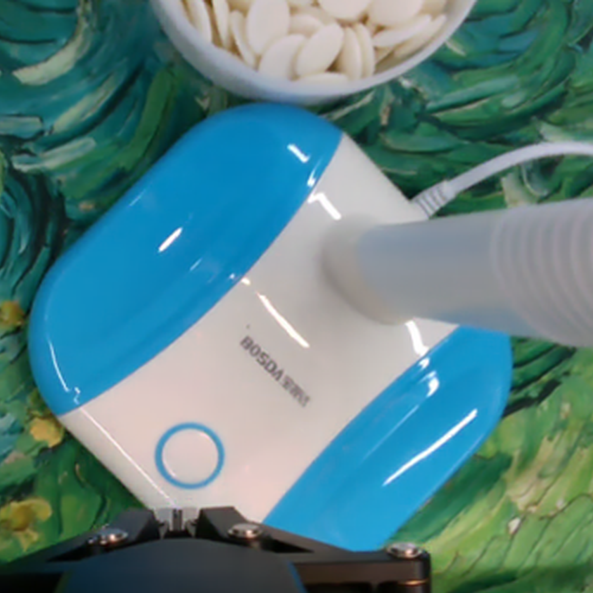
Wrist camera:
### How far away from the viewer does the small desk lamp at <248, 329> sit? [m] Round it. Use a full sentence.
In camera coordinates, the small desk lamp at <248, 329> has a depth of 0.30 m.

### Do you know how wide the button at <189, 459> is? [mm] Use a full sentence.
A gripper closing on the button at <189, 459> needs an opening of about 26 mm.

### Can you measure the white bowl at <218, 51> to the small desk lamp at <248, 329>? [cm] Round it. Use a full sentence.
The segment joining the white bowl at <218, 51> and the small desk lamp at <248, 329> has a length of 10 cm.

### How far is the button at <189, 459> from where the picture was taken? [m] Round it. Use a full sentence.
From the viewpoint of this photo, the button at <189, 459> is 0.30 m away.

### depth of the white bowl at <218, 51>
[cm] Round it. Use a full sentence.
The white bowl at <218, 51> sits 27 cm from the camera.

